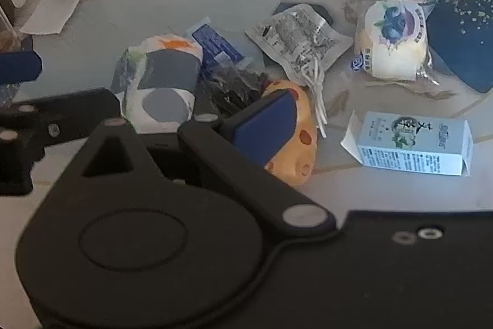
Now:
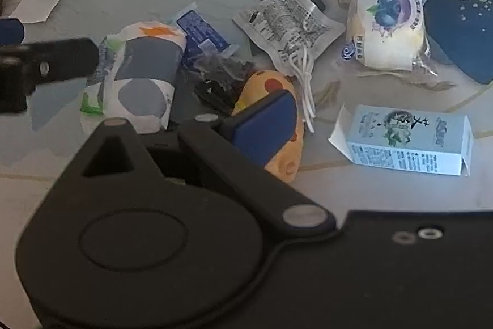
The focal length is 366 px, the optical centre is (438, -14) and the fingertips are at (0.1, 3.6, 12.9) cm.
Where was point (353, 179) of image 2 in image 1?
[362, 180]
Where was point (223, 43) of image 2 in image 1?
[238, 56]
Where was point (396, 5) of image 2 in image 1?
[401, 20]
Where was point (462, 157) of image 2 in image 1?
[462, 158]
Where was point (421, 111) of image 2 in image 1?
[425, 117]
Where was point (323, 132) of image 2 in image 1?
[334, 137]
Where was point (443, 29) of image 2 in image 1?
[445, 42]
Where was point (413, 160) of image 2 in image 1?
[418, 162]
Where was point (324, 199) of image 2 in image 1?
[326, 200]
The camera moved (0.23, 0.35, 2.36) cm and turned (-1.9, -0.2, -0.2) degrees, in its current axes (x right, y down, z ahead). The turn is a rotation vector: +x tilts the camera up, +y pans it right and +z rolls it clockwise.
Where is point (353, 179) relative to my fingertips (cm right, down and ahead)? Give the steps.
In image 1: (362, 180)
Lens distortion: too large to triangulate
Depth by eye ≈ 21.7 cm
Right of the camera ≈ -5.7 cm
Down from the camera ≈ 13.0 cm
Offset = (right, down, depth) − fingertips = (-5.7, 13.0, 21.7) − (0.1, 3.6, 12.9) = (-5.8, 9.4, 8.8) cm
Would the fingertips close on that exact spot? no
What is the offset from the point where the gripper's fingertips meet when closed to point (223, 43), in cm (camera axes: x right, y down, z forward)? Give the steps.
In image 1: (238, 56)
Lens distortion: too large to triangulate
Depth by eye ≈ 28.6 cm
Right of the camera ≈ -19.4 cm
Down from the camera ≈ 5.2 cm
Offset = (right, down, depth) − fingertips = (-19.4, 5.2, 28.6) − (0.1, 3.6, 12.9) = (-19.5, 1.6, 15.7) cm
Would the fingertips close on that exact spot? no
